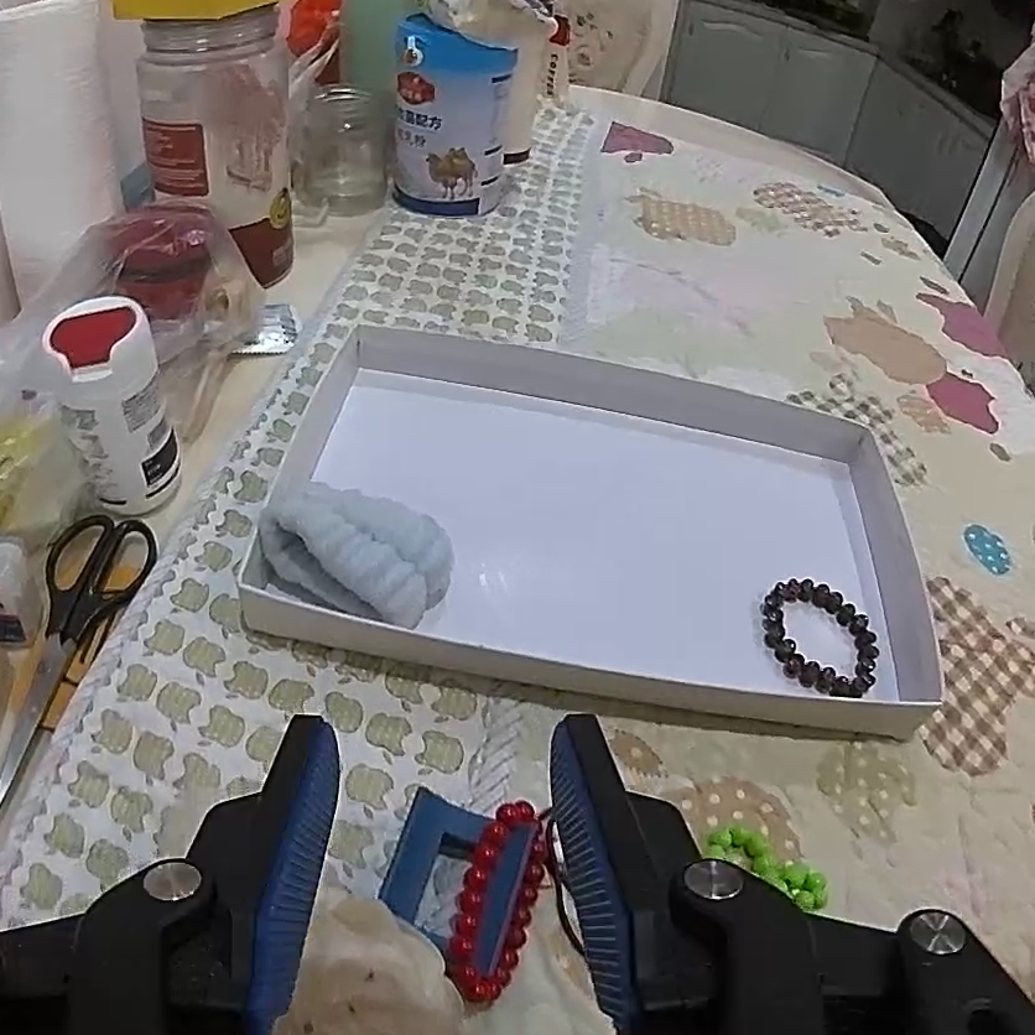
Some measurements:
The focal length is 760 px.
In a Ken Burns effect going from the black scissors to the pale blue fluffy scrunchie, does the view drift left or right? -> right
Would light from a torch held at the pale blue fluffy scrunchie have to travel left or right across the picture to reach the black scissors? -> left
